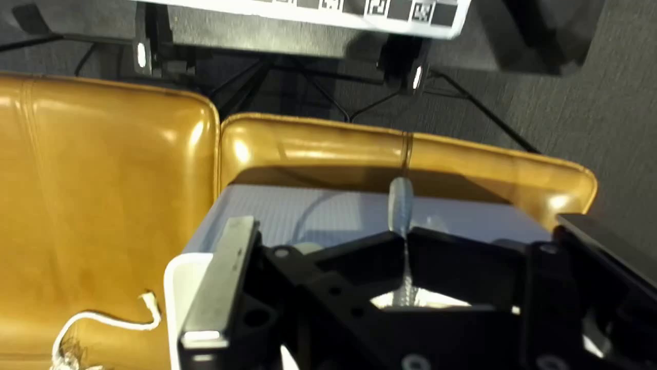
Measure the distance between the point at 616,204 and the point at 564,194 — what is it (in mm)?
1108

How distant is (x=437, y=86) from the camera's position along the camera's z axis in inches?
44.72

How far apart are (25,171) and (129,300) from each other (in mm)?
211

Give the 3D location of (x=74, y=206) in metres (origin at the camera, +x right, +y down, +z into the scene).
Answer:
(-0.318, 0.026, 0.472)

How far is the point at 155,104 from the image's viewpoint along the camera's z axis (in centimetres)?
41.8

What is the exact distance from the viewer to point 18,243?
1.620 ft

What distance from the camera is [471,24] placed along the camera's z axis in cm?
38.7

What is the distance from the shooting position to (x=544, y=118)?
1207 mm

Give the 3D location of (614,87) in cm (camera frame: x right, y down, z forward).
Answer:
(88.6, -30.4, 116.7)

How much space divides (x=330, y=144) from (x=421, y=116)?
2.729 feet

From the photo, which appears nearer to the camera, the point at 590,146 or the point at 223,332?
the point at 223,332

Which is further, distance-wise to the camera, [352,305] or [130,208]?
[130,208]

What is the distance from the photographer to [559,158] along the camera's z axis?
125.1 cm

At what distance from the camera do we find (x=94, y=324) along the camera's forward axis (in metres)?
0.542

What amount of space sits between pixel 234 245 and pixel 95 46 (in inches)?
49.23

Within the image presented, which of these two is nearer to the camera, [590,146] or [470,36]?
[470,36]

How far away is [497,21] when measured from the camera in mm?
386
